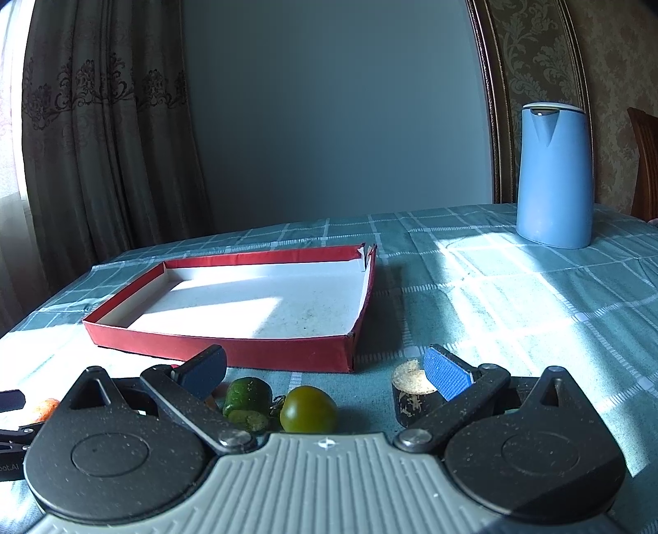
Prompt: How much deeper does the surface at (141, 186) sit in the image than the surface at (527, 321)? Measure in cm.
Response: 72.7 cm

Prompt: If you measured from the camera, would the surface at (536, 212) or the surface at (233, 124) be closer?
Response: the surface at (536, 212)

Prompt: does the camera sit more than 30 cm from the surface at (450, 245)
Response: yes

